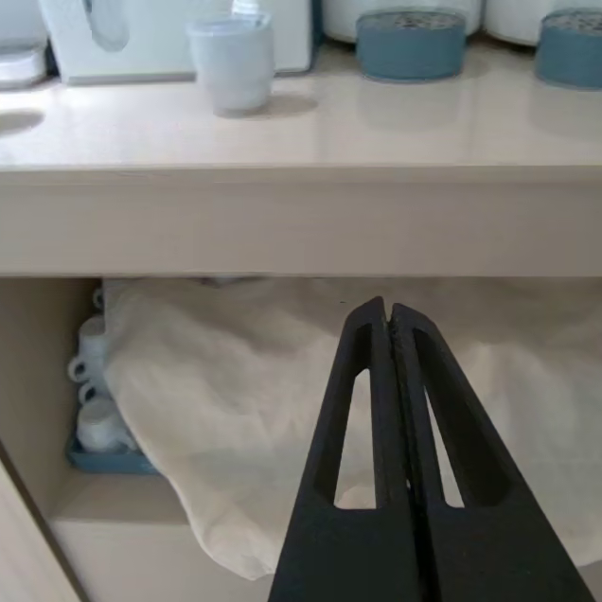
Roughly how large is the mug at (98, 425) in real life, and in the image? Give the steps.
Actual span ≈ 7.8 cm
Edges: (86, 403), (112, 451)
Span in the image = √((112 − 86)² + (451 − 403)²) = 55 px
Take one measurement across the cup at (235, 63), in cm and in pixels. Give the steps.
Actual span ≈ 7.2 cm
Edges: (196, 70), (274, 58)
Span in the image = √((274 − 196)² + (70 − 58)²) = 79 px
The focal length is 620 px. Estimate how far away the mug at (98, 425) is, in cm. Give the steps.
Depth = focal length × actual span / span in the image = 620 × 7.8 / 55 = 87.9 cm
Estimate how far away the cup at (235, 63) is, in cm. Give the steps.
Depth = focal length × actual span / span in the image = 620 × 7.2 / 79 = 56.5 cm
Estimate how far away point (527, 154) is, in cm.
48.7
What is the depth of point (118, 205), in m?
0.515
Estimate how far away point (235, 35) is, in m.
0.536
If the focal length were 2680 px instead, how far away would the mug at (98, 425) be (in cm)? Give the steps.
Depth = focal length × actual span / span in the image = 2680 × 7.8 / 55 = 380.1 cm
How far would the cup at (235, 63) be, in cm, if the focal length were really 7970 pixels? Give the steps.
Depth = focal length × actual span / span in the image = 7970 × 7.2 / 79 = 726.4 cm
